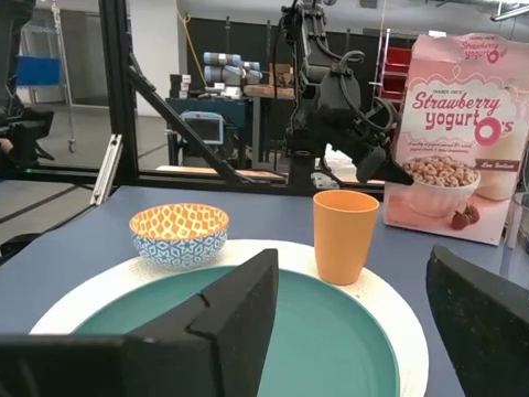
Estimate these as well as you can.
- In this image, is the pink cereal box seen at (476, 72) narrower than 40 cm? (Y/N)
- Y
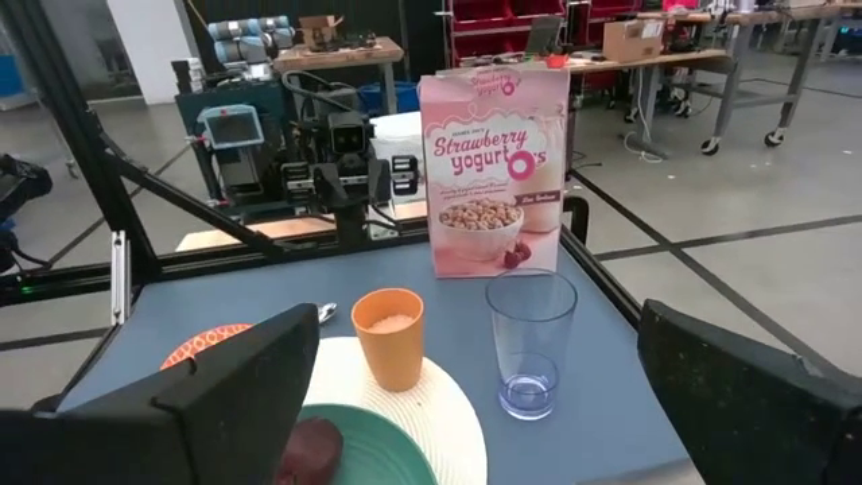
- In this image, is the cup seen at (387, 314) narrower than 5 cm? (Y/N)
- N
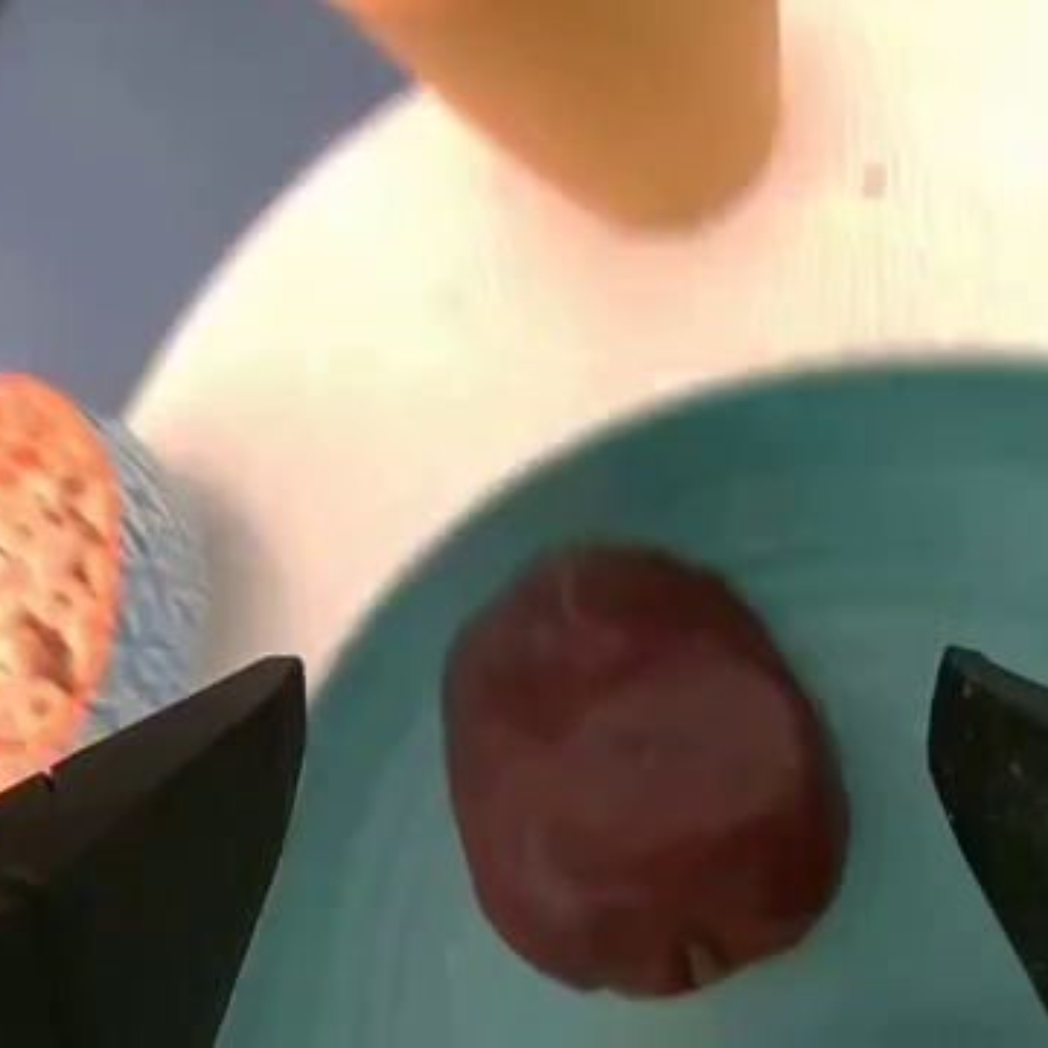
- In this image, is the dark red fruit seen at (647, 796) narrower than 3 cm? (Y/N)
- N
